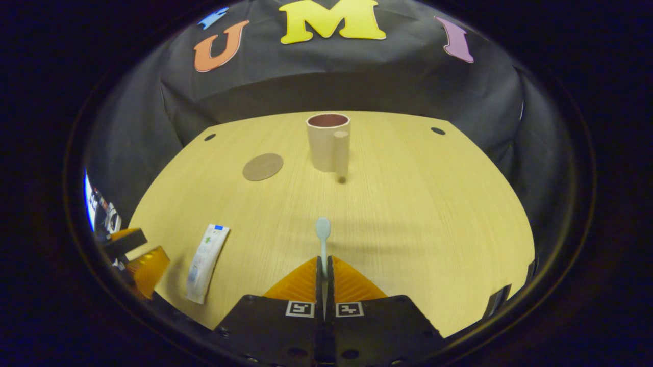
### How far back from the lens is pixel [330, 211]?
244 millimeters

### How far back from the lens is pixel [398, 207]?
241 millimeters

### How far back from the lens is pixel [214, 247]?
186 millimeters

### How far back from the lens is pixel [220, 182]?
302 millimeters

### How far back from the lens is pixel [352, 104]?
512 millimeters

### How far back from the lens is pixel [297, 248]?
202 millimeters

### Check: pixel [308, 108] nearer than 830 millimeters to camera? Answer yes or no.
yes

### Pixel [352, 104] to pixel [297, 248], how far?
551 millimeters

